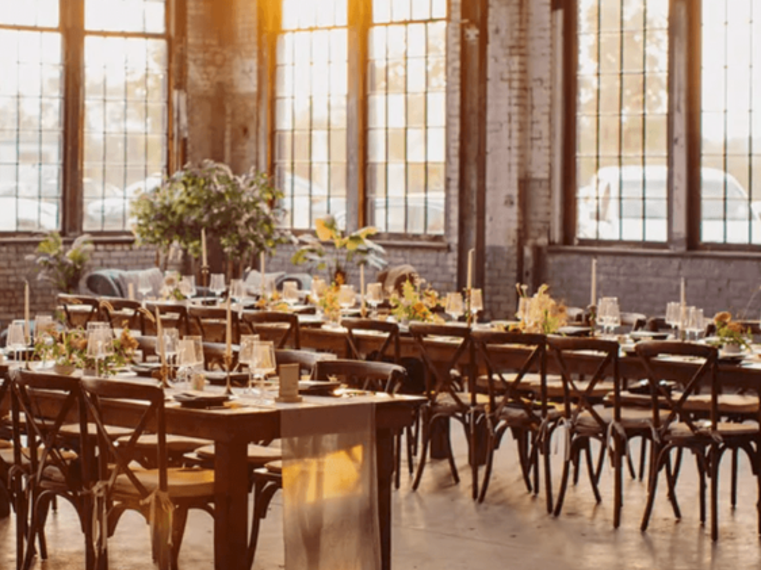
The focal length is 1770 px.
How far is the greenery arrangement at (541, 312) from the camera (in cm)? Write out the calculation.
Edges: (516, 313), (566, 313)
Physical span ≈ 28.4 cm
Span in the image = 566 - 516 = 50 px
Depth = focal length · physical span / span in the image = 1770 · 28.4 / 50 = 1005.4 cm
